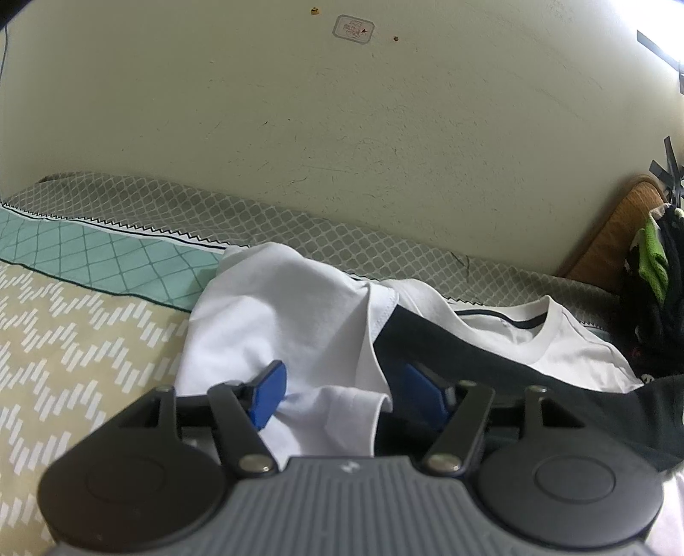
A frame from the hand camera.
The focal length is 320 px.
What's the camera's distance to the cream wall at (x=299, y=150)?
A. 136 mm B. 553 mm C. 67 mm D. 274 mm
D
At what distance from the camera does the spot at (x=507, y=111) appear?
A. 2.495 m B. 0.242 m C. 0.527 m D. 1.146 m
B
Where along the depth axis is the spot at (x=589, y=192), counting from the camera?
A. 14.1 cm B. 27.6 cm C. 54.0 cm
B
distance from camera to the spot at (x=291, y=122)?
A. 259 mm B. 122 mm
A
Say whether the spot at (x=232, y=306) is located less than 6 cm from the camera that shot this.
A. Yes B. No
B
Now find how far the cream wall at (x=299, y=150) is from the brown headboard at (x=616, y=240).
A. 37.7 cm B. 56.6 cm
A
